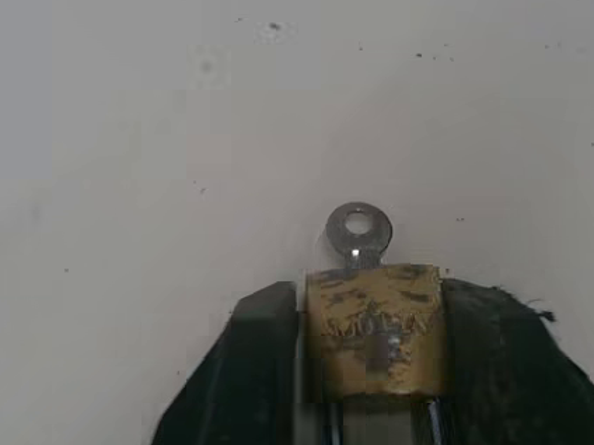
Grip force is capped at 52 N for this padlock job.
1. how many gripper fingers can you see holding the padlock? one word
Two
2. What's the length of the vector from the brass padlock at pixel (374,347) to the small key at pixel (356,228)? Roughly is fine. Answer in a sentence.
The distance is about 1 inch.
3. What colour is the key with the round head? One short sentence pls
The key is silver-grey.
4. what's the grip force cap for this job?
52 N
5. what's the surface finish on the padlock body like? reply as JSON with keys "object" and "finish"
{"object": "padlock body", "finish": "worn and patchy, with dark scuffs and faint lettering"}
